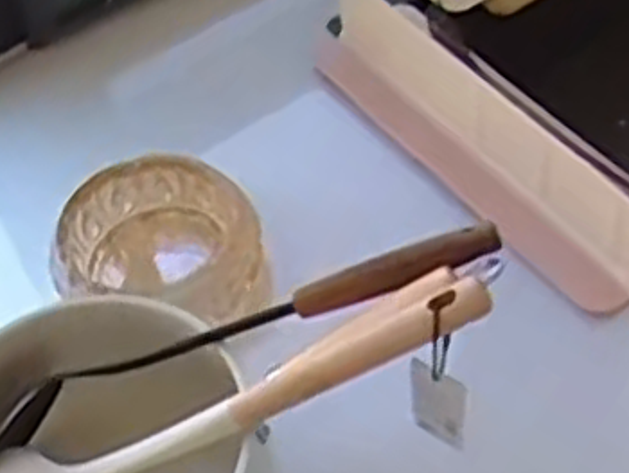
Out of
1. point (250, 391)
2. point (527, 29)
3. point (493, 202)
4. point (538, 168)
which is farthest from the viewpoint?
point (527, 29)

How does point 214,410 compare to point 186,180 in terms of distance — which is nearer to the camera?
point 214,410

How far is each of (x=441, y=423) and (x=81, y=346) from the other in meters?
0.220

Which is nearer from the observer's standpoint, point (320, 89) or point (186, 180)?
point (186, 180)

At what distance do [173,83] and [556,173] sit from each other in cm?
47.6

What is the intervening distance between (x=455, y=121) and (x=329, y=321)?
0.959 feet

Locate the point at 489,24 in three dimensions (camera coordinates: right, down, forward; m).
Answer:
(0.175, -0.211, 1.088)

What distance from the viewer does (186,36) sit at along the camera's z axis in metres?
1.087

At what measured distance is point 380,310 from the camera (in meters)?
0.601

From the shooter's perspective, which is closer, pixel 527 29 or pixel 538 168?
pixel 538 168

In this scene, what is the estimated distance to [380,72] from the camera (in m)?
0.912

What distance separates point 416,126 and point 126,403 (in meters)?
0.374

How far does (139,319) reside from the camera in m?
0.666

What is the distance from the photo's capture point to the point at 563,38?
109.4 cm

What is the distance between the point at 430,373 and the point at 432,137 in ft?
1.116

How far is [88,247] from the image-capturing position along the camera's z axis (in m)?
0.813

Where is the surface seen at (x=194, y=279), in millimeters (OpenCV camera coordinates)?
(-83, 30, 769)

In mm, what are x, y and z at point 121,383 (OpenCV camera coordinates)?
(-115, 88, 663)

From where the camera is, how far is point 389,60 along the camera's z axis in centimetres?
88.9

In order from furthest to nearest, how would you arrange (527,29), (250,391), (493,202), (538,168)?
(527,29) > (493,202) > (538,168) > (250,391)

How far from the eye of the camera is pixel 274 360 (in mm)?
628

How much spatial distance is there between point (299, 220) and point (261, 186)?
50 mm

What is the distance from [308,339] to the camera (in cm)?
62.2
